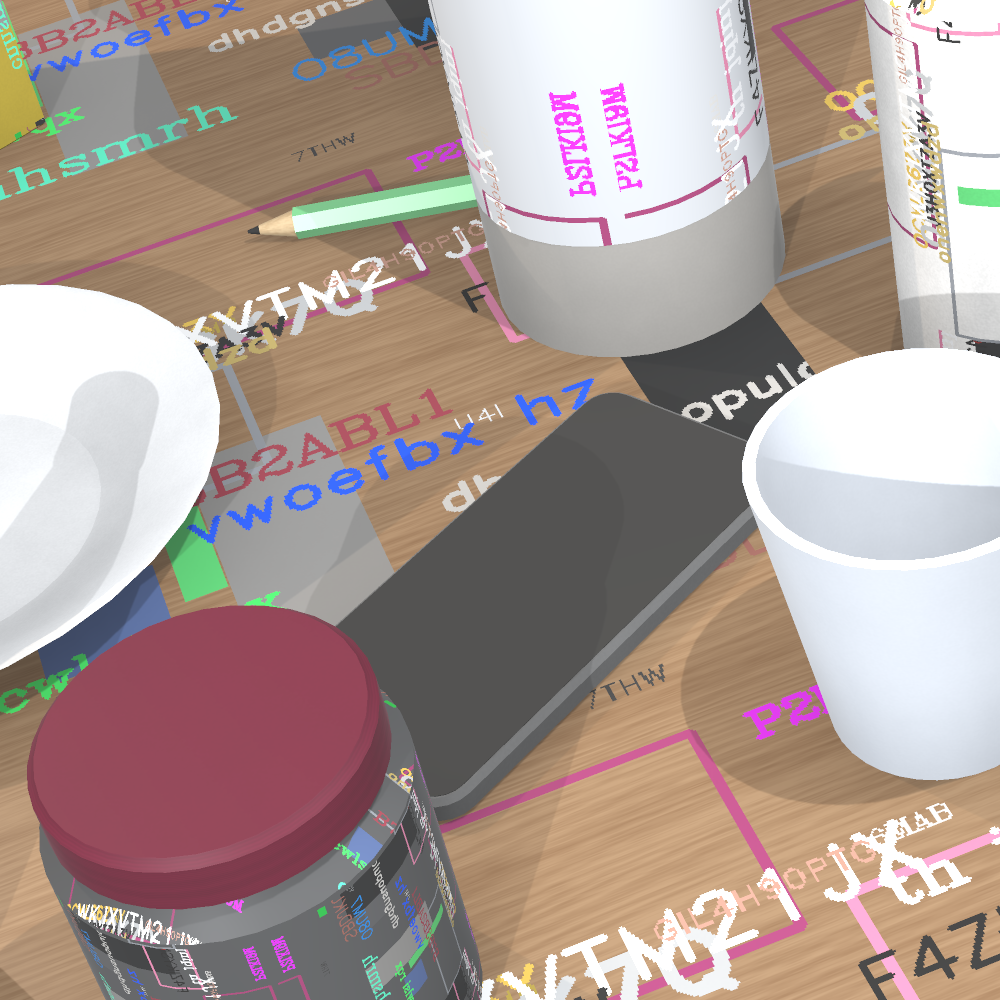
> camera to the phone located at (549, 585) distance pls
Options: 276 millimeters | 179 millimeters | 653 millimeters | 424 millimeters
653 millimeters
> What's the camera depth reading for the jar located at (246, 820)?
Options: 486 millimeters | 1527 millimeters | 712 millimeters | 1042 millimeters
486 millimeters
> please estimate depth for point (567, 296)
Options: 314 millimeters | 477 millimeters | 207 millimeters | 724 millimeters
724 millimeters
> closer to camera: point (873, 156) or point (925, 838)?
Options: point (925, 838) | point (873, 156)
point (925, 838)
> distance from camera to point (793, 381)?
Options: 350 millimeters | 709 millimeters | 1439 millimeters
709 millimeters
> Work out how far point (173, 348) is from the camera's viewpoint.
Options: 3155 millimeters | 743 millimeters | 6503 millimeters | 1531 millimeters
743 millimeters
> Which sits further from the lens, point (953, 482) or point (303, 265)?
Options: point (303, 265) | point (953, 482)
point (303, 265)
